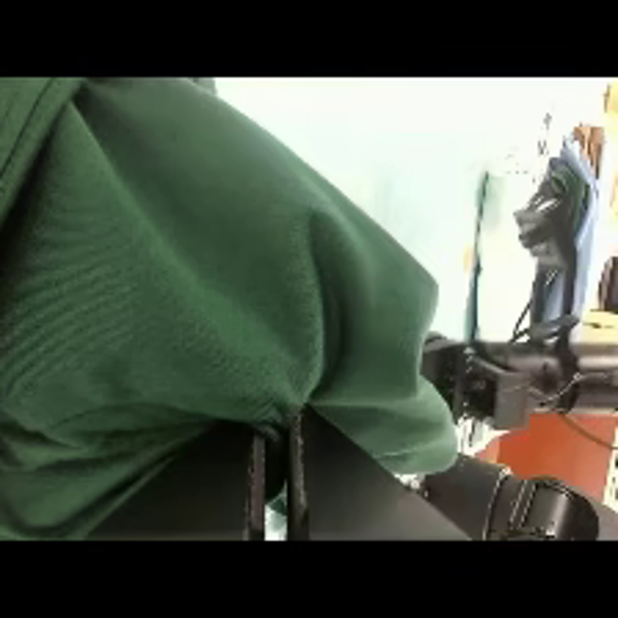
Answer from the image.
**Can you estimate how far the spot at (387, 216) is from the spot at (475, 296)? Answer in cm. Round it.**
Around 27 centimetres.

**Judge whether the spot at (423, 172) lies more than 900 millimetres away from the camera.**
no

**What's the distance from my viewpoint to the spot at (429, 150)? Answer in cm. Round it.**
53 centimetres, roughly.

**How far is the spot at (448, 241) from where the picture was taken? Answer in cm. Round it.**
It's 61 centimetres away.

